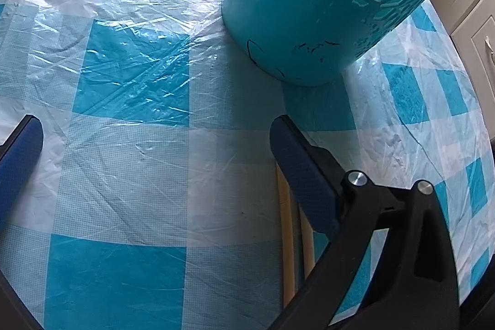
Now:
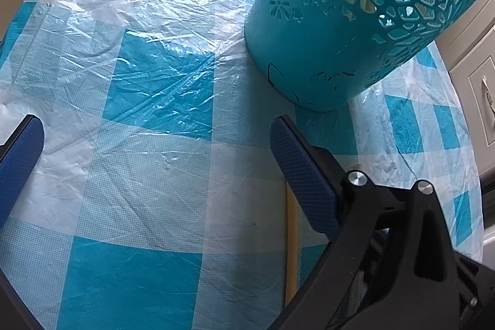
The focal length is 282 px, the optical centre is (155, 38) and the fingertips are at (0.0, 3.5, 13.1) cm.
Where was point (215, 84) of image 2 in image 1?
[191, 67]
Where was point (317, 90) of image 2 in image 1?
[302, 64]
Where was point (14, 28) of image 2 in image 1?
out of view
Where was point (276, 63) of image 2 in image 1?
[254, 39]
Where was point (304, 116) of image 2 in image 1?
[293, 92]
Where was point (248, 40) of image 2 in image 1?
[225, 18]
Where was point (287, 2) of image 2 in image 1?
out of view
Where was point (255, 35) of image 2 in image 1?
[230, 11]
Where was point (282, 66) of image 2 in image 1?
[261, 41]
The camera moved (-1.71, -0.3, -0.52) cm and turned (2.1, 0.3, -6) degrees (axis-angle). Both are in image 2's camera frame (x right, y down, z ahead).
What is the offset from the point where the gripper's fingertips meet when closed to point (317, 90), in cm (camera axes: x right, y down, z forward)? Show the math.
Same point in image 1: (302, 64)
Lens distortion: too large to triangulate
Depth by eye ~ 13.7 cm
Right of the camera ~ 9.0 cm
Down from the camera ~ 2.9 cm
From the fingertips = (right, down, depth) - fingertips = (9.0, 2.9, 13.7) - (0.0, 3.5, 13.1) = (9.0, -0.6, 0.6) cm
Between the fingers? no
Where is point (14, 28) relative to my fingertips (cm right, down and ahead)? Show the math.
Same point in image 1: out of view, so can't triangulate
Depth by eye ~ 14.1 cm
Right of the camera ~ -7.7 cm
Down from the camera ~ -0.6 cm
From the fingertips = (right, down, depth) - fingertips = (-7.7, -0.6, 14.1) - (0.0, 3.5, 13.1) = (-7.7, -4.1, 1.0) cm
Between the fingers? no
